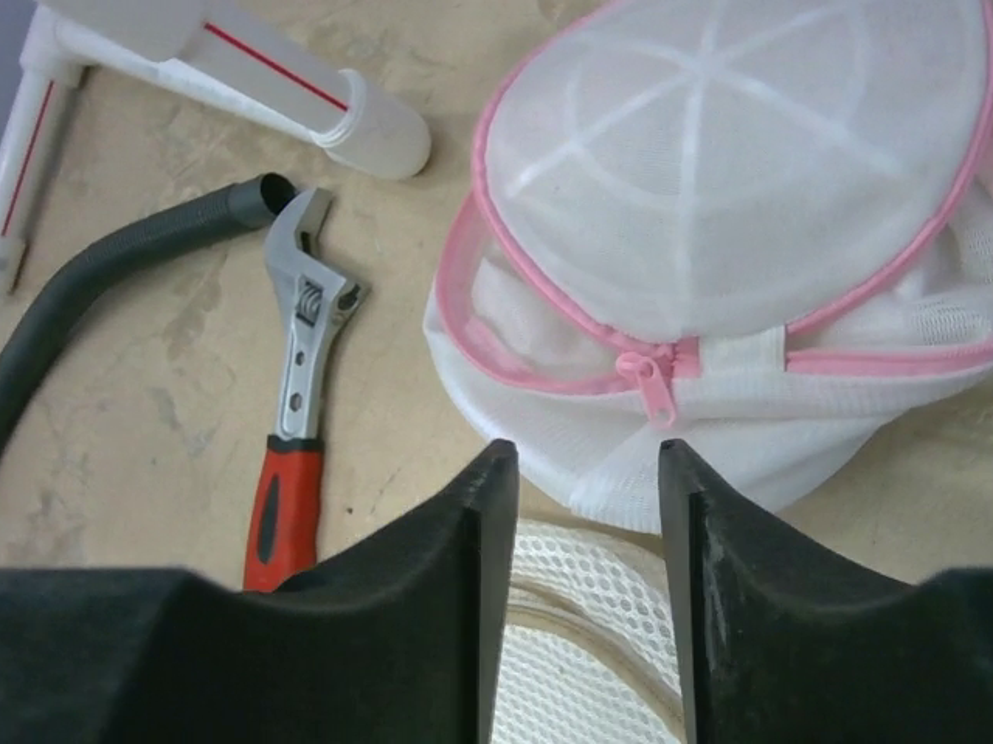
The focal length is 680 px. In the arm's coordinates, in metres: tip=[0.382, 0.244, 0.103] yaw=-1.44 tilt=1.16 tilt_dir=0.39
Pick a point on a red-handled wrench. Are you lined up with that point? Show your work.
Red-handled wrench: at (318, 295)
Spot straight below the gripper: (724, 473)
Gap right in the picture: about -0.184 m
Gap up in the picture: about 0.087 m
Picture right, in the arm's axes = (cos(yaw), sin(yaw)) = (cos(-1.44), sin(-1.44)) = (0.130, -0.991)
Picture up, in the arm's axes = (-sin(yaw), cos(yaw)) = (0.991, 0.130)
Move = gap right * picture right + gap up * picture up = -0.184 * (0.130, -0.991) + 0.087 * (0.991, 0.130) = (0.062, 0.194) m
Target = tip + move = (0.382, 0.244) + (0.062, 0.194) = (0.444, 0.438) m
Distance to move = sqrt(0.062^2 + 0.194^2) = 0.204 m
Lined up (within 0.02 m)? 0.204 >= 0.02, so no
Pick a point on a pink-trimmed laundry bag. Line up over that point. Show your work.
Pink-trimmed laundry bag: at (762, 244)
Spot straight below the gripper: (724, 473)
Gap right in the picture: about 0.028 m
Gap up in the picture: about 0.060 m
Picture right, in the arm's axes = (cos(yaw), sin(yaw)) = (cos(-1.44), sin(-1.44)) = (0.130, -0.991)
Picture up, in the arm's axes = (-sin(yaw), cos(yaw)) = (0.991, 0.130)
Move = gap right * picture right + gap up * picture up = 0.028 * (0.130, -0.991) + 0.060 * (0.991, 0.130) = (0.063, -0.020) m
Target = tip + move = (0.382, 0.244) + (0.063, -0.020) = (0.445, 0.224) m
Distance to move = sqrt(0.063^2 + (-0.020)^2) = 0.066 m
Lined up before the move (within 0.02 m)? 0.066 >= 0.02, so no
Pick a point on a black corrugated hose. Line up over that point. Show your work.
Black corrugated hose: at (236, 210)
Spot straight below the gripper: (724, 473)
Gap right in the picture: about -0.240 m
Gap up in the picture: about 0.138 m
Picture right, in the arm's axes = (cos(yaw), sin(yaw)) = (cos(-1.44), sin(-1.44)) = (0.130, -0.991)
Picture up, in the arm's axes = (-sin(yaw), cos(yaw)) = (0.991, 0.130)
Move = gap right * picture right + gap up * picture up = -0.240 * (0.130, -0.991) + 0.138 * (0.991, 0.130) = (0.106, 0.256) m
Target = tip + move = (0.382, 0.244) + (0.106, 0.256) = (0.488, 0.500) m
Distance to move = sqrt(0.106^2 + 0.256^2) = 0.277 m
Lined up before the move (within 0.02 m)? 0.277 >= 0.02, so no
